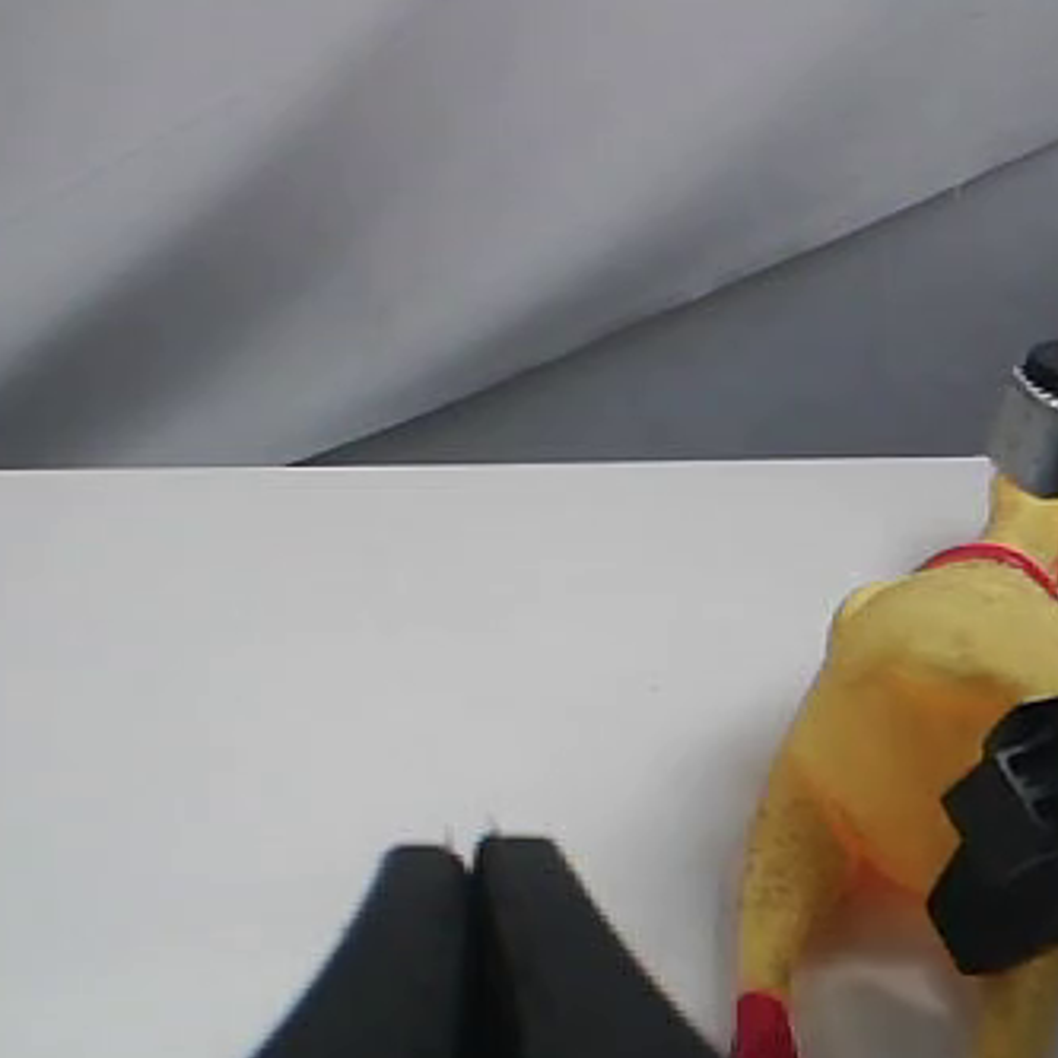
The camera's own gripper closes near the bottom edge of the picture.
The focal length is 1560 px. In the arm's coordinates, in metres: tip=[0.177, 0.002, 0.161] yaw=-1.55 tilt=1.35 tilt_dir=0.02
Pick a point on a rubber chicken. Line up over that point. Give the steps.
Rubber chicken: at (894, 703)
Spot straight below the gripper: below the image
Error right in the image ~ 0.104 m
Error up in the image ~ 0.215 m
Image right, in the arm's axes = (cos(yaw), sin(yaw)) = (cos(-1.55), sin(-1.55)) = (0.021, -1.000)
Image up, in the arm's axes = (-sin(yaw), cos(yaw)) = (1.000, 0.021)
Move = error right * image right + error up * image up = 0.104 * (0.021, -1.000) + 0.215 * (1.000, 0.021) = (0.217, -0.099) m
Goal = tip + move = (0.177, 0.002) + (0.217, -0.099) = (0.394, -0.097) m
Length of the move = sqrt(0.217**2 + (-0.099)**2) = 0.239 m
Lined up to begin with (within 0.02 m)? 0.239 >= 0.02, so no
